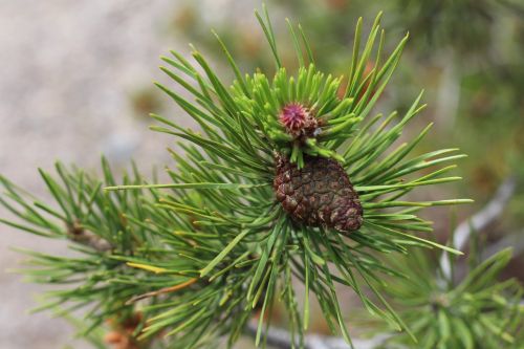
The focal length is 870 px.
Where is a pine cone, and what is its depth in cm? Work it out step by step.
Location: (318, 194)
Edges: (277, 168), (362, 221)
Apparent size = sqrt((362 - 277)^2 + (221 - 168)^2) = 100 px
Physical size: about 4.2 cm
Depth = focal length * physical size / apparent size = 870 * 4.2 / 100 = 36.5 cm
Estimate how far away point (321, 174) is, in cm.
36.3
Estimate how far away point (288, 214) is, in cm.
37.8
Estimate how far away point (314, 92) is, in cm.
35.9
